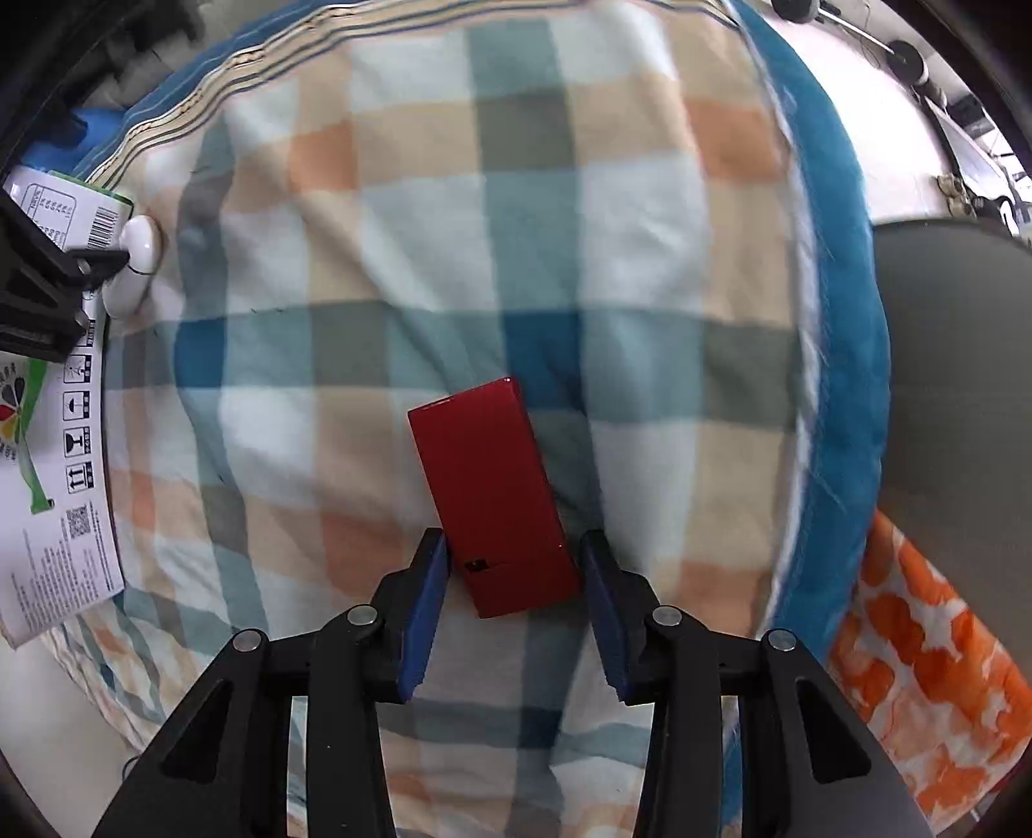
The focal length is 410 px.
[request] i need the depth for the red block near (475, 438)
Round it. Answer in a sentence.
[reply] The red block near (475, 438) has a depth from the camera of 4 in.
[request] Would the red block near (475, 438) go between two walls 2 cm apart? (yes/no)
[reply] no
